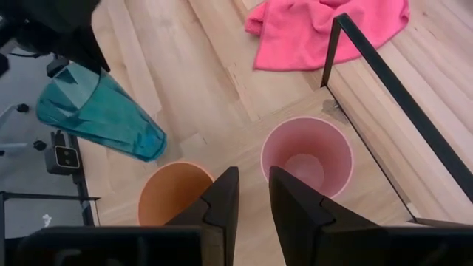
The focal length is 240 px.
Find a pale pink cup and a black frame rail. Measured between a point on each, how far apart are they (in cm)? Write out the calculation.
Pale pink cup: pixel (306, 146), depth ≈ 29.3 cm
Black frame rail: pixel (440, 147), depth ≈ 16.1 cm
Offset in the image plane ≈ 5.3 cm
Depth offset = 29.3 - 16.1 = 13.2 cm
Total distance = sqrt(offset in the image plane^2 + depth offset^2) = sqrt(5.3^2 + 13.2^2) = 14.2 cm
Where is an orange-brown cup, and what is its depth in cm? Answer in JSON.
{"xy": [179, 181], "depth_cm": 26.3}
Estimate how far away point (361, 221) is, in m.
0.06
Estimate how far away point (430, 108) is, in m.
0.34
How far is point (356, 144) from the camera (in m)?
0.31
